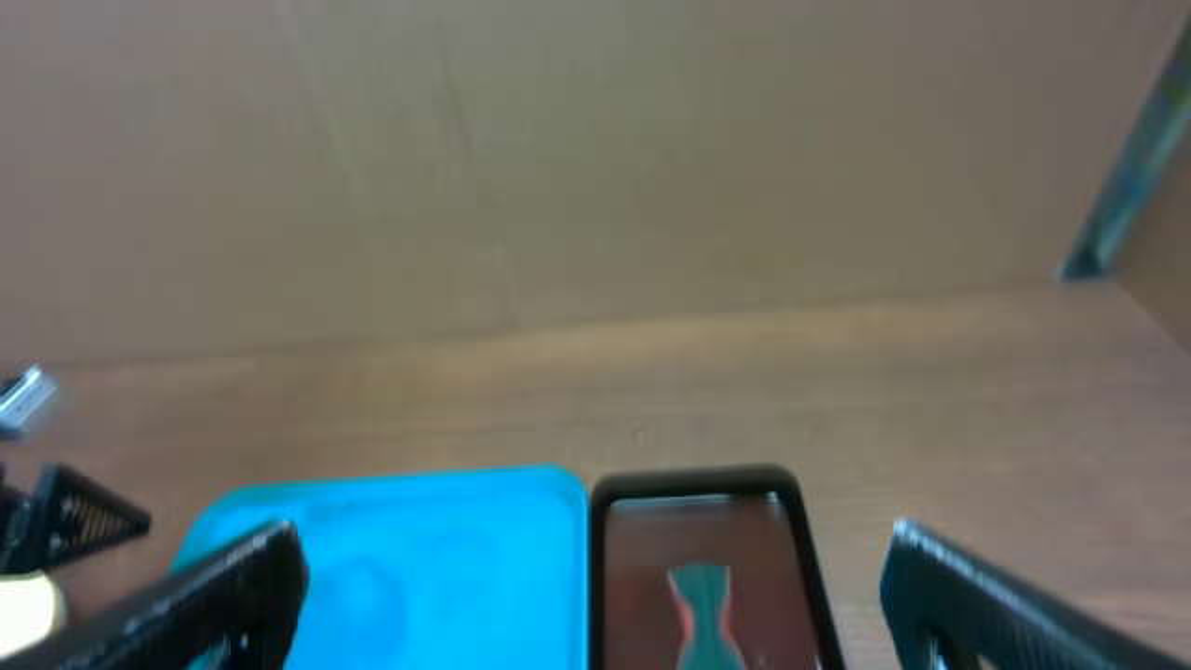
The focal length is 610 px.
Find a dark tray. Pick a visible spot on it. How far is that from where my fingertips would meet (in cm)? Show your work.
Where the fingertips would meet: pixel (588, 554), depth ≈ 9.5 cm
Dark tray: pixel (596, 596), depth ≈ 51.2 cm
Ahead = object depth - fingertip depth = 51.2 - 9.5 = 41.7 cm
Right of the fingertips ≈ 0.6 cm
Down from the fingertips ≈ 19.0 cm
Total distance = √(ahead² + right² + down²) = √(41.7² + 0.6² + 19.0²) = 45.8 cm
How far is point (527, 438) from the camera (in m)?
0.662
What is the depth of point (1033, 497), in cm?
52.6
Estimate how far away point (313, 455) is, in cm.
69.0
